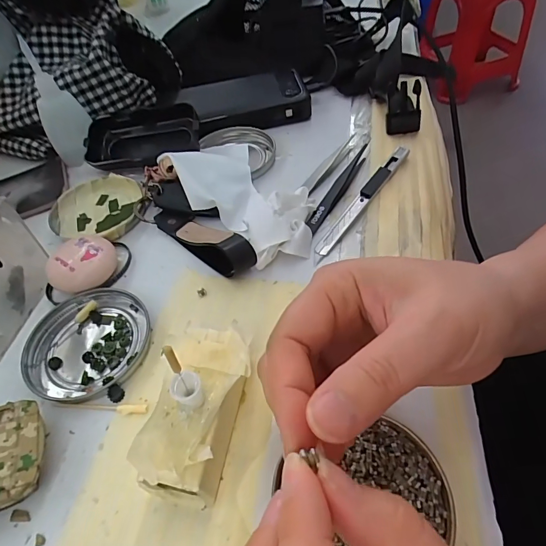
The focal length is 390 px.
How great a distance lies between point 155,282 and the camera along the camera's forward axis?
11.27 inches

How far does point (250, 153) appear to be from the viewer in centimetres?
38.6

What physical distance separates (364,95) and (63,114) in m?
0.303

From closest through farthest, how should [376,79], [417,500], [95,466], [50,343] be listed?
1. [417,500]
2. [95,466]
3. [50,343]
4. [376,79]

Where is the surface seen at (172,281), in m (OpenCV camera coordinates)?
(-0.073, 0.006, 0.285)

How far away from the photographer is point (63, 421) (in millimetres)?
226

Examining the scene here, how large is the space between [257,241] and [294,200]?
0.049 meters

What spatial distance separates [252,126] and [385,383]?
1.060 ft

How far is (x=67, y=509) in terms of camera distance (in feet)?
0.650

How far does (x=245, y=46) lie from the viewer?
1.585 feet

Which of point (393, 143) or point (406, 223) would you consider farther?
point (393, 143)

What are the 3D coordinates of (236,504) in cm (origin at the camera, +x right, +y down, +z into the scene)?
(-1.8, 11.3, 19.0)

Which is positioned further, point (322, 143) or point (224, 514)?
point (322, 143)

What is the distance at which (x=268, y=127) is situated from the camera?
395 millimetres

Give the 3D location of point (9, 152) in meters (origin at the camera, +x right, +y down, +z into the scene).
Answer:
(-0.272, -0.125, 0.404)

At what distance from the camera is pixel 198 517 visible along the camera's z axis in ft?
0.620

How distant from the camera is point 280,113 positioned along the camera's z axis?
15.32 inches

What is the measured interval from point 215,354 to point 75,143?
0.922 feet

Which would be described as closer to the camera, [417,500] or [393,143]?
[417,500]

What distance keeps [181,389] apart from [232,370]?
26mm

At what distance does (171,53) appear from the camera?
42.9 cm

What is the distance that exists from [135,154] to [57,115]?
0.073m

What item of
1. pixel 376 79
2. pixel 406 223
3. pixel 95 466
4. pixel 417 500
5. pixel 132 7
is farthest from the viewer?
pixel 132 7
